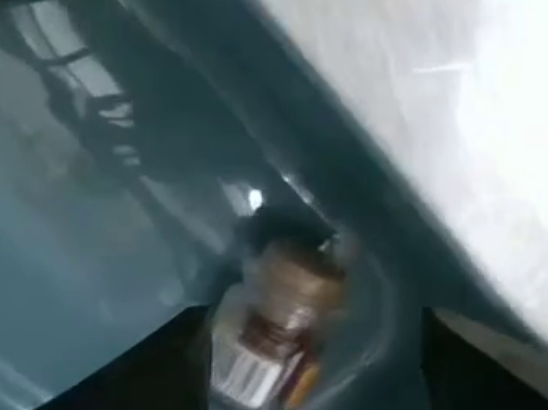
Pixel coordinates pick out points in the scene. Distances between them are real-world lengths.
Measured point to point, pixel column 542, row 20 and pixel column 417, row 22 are 4.5 cm apart.
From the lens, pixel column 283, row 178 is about 19.8 cm away.
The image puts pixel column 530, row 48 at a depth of 19.3 cm.
